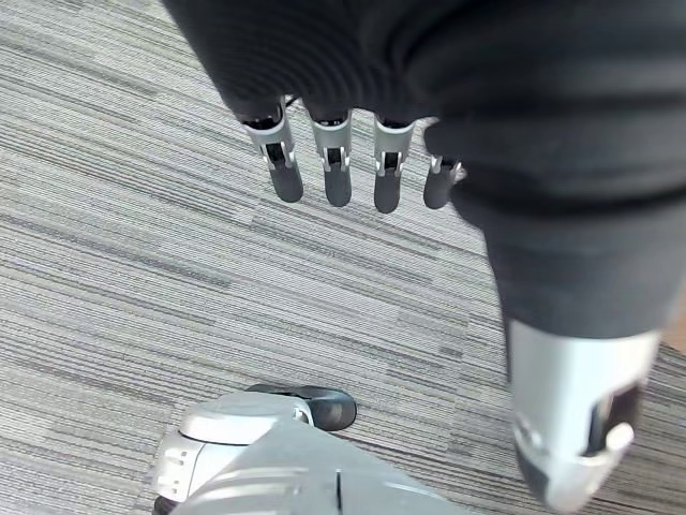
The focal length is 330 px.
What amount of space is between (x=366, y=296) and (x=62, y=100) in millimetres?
543

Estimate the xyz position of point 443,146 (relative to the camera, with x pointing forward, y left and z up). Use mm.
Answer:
(67, -19, 26)

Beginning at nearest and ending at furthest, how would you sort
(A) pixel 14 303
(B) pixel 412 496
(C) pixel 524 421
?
(C) pixel 524 421
(B) pixel 412 496
(A) pixel 14 303

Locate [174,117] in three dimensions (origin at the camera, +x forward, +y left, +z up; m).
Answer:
(0.524, 0.274, 0.249)

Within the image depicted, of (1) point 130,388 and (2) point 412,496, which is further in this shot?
(1) point 130,388

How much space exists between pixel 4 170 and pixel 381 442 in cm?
65.8

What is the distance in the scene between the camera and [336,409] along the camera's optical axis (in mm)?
464

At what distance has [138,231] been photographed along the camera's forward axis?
483mm

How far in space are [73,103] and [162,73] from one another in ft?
0.45

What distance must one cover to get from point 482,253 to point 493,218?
1.865 feet

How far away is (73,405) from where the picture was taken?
1.442 feet

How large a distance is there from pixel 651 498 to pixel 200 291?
817mm

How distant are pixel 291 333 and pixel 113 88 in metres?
0.47

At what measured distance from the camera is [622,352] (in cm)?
6.2

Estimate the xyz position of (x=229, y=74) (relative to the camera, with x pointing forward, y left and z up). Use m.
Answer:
(0.082, 0.029, 0.049)

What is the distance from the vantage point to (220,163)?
0.52m

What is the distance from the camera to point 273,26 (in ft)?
0.21

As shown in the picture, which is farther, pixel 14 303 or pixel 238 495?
pixel 14 303

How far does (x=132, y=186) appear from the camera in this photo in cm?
49.1

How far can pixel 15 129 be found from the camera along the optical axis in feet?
1.56

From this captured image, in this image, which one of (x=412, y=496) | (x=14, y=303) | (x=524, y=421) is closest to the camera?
(x=524, y=421)

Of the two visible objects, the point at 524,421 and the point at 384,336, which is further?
the point at 384,336

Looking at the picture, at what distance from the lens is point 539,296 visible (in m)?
0.06
